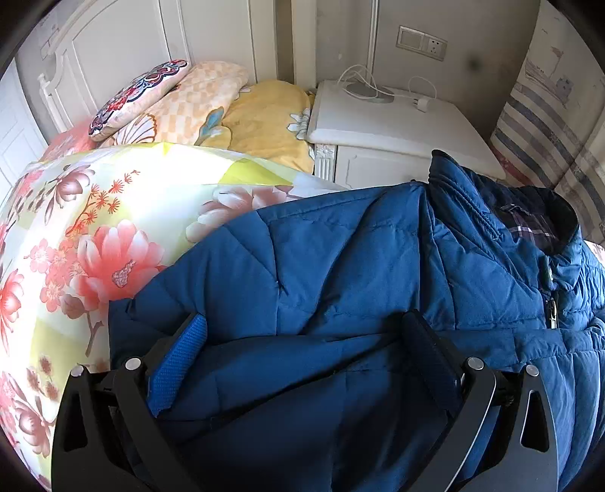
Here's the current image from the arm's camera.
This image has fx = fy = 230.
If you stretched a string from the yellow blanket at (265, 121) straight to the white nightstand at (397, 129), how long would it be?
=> approximately 0.320 metres
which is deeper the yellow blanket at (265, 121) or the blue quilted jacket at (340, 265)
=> the yellow blanket
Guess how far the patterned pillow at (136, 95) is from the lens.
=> approximately 0.378 metres
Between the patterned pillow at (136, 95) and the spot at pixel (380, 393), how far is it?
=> approximately 0.709 metres
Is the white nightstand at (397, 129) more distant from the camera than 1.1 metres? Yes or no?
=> no
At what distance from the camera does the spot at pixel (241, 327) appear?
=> approximately 0.100 metres
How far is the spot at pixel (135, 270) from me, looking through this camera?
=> approximately 0.131 metres
